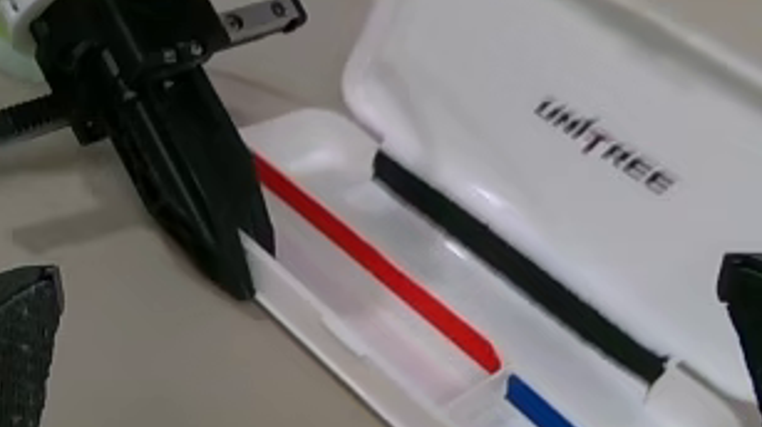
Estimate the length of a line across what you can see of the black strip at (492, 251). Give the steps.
Actual size: about 12.6 cm
Edge pixels: (374, 163), (659, 375)
Size in pixels = sqrt((659 - 374)^2 + (375 - 163)^2) = 355 px
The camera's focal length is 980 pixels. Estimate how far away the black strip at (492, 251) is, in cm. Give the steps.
Distance from the camera = focal length * actual size / size in pixels = 980 * 12.6 / 355 = 34.8 cm
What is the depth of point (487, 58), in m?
0.36
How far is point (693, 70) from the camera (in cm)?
32.3
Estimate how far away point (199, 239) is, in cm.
30.3
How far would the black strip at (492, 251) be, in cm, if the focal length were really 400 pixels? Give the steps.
Distance from the camera = focal length * actual size / size in pixels = 400 * 12.6 / 355 = 14.2 cm
